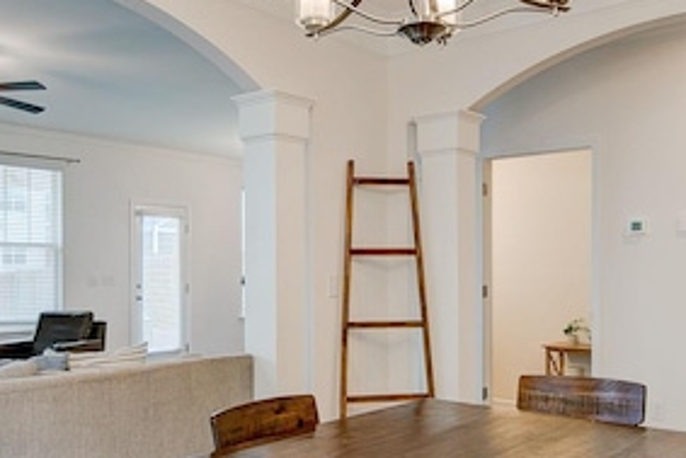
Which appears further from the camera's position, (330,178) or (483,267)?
(483,267)

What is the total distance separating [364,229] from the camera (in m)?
4.29

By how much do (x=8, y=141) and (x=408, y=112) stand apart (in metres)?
4.56

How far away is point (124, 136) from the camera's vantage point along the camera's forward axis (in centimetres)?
795

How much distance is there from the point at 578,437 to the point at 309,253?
1.95 m

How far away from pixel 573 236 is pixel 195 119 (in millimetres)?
3558

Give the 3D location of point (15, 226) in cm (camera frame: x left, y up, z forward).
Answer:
(325, 2, 729)

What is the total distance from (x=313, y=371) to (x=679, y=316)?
231 centimetres

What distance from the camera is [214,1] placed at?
3448 millimetres

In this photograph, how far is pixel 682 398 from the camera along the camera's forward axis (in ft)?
15.2

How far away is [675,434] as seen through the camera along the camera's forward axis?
2281mm

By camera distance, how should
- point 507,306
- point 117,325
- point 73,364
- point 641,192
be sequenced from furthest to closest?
point 117,325 > point 507,306 > point 641,192 > point 73,364

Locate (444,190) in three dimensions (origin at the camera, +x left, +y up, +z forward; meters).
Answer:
(-0.55, 0.21, 4.28)

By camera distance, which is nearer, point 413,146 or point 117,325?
point 413,146

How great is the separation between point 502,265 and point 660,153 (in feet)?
7.35

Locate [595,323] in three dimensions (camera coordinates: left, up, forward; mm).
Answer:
(-1597, -616, 4942)

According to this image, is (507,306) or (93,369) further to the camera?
(507,306)

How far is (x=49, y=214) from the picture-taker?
758 centimetres

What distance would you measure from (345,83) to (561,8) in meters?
2.12

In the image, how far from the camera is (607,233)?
4941 millimetres

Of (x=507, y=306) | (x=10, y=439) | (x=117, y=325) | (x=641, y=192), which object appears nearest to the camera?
(x=10, y=439)

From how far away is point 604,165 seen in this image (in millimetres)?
4952

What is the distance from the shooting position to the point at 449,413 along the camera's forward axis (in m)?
2.57
